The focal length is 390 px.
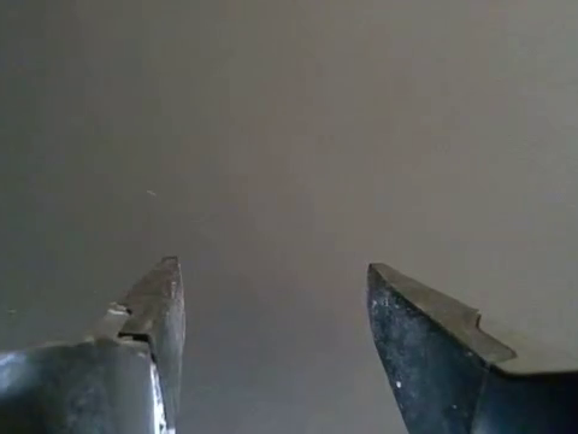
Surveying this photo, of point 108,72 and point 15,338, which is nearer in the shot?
point 15,338

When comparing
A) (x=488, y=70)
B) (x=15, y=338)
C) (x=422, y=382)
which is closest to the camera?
(x=422, y=382)

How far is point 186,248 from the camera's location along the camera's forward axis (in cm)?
20.2

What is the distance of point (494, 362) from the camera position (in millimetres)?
57

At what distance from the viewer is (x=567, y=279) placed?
8.55 inches

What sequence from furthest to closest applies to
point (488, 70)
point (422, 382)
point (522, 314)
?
point (488, 70), point (522, 314), point (422, 382)

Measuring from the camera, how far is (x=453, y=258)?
21.4cm

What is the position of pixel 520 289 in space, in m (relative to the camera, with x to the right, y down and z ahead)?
(0.120, 0.038, 0.214)

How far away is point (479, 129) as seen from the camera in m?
0.230

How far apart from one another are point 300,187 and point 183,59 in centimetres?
10.2

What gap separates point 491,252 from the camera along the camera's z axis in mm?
216

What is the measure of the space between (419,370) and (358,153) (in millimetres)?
159

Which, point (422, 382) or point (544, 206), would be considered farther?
point (544, 206)

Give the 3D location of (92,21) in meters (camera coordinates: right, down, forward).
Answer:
(-0.118, -0.117, 0.224)

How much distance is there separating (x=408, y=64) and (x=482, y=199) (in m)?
0.088

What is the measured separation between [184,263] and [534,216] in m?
0.189

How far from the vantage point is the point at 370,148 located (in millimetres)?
222

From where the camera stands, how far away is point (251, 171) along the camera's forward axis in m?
0.213

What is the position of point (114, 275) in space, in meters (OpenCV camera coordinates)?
(-0.090, 0.030, 0.196)

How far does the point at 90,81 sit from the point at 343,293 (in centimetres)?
18.4

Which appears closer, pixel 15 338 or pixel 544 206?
pixel 15 338

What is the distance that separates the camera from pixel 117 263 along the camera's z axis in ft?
0.646

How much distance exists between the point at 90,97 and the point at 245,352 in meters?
0.165
